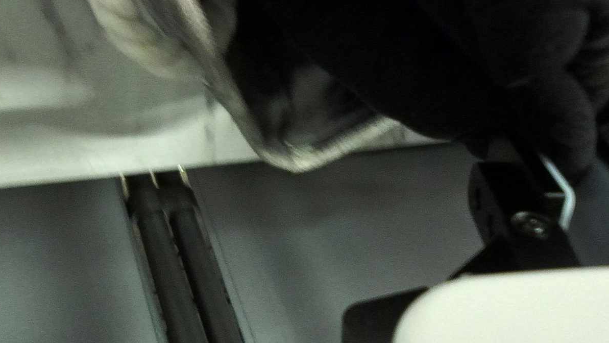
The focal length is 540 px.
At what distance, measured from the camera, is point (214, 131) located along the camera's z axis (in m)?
0.389

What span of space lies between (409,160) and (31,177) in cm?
31.1

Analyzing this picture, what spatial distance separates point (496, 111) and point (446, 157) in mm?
382

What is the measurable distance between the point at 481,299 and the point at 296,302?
1.009 ft

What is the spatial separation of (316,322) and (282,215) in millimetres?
89

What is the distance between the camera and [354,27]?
15.9 cm

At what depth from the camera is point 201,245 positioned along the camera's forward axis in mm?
380

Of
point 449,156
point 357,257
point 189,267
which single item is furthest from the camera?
point 449,156

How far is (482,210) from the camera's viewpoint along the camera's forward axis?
14.1 centimetres

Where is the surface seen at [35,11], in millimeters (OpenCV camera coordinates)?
(-139, -83, 278)

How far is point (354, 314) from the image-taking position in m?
0.103

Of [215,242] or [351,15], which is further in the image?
[215,242]

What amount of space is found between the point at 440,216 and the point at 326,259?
0.120m

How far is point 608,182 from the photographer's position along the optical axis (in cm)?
12.3

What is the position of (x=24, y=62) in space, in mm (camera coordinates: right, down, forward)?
(-153, -60, 296)

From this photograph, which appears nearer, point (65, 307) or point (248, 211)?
point (65, 307)

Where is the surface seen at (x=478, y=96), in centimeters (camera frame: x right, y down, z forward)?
(4.9, -2.1, 14.8)

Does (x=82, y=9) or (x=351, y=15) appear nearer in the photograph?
(x=351, y=15)

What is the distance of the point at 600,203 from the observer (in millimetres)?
125

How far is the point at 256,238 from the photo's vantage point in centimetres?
40.3

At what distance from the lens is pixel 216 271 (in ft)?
1.222

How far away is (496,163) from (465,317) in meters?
0.078

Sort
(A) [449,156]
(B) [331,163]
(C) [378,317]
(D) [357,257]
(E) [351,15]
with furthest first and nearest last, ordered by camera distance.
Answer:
(A) [449,156] > (B) [331,163] > (D) [357,257] > (E) [351,15] > (C) [378,317]
